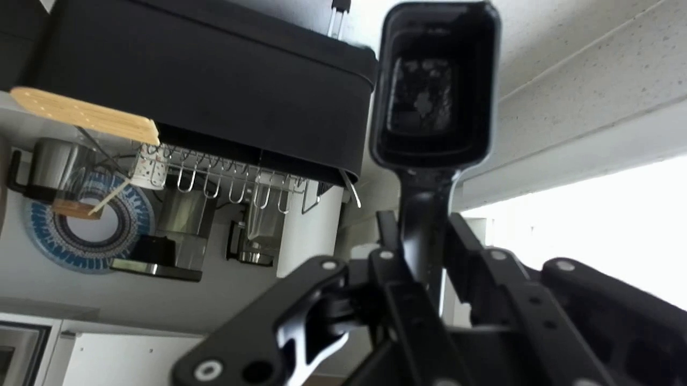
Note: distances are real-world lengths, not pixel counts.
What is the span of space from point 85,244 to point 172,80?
142.7cm

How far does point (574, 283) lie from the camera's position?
0.111m

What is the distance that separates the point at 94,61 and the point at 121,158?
1054 millimetres

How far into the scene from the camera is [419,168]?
13.6 centimetres

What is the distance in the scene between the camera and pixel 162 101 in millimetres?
334

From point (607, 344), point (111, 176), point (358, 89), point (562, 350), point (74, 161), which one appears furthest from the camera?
point (111, 176)

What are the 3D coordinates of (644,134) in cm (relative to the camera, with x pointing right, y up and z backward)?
(26.4, 5.4, -34.9)

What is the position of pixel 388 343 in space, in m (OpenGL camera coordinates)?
(0.010, -0.034, -0.091)

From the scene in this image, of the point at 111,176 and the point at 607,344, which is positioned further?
the point at 111,176

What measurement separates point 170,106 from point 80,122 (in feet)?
0.314

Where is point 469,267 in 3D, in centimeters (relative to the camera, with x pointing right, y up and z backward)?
(4.0, -2.3, -12.7)

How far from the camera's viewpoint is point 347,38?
491 mm

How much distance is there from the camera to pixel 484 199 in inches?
21.21

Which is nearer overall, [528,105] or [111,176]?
[528,105]

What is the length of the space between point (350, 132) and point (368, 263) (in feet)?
0.871

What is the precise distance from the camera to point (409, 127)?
134 mm

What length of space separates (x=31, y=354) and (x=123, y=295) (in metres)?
0.424

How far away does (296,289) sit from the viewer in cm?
10.7

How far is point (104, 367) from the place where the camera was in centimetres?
111.7

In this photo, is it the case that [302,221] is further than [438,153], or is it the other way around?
[302,221]

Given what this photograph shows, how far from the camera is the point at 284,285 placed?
0.109 m

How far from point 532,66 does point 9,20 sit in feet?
4.083

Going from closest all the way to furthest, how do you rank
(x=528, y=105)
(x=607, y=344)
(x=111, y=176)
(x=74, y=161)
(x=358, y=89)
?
(x=607, y=344), (x=358, y=89), (x=528, y=105), (x=74, y=161), (x=111, y=176)
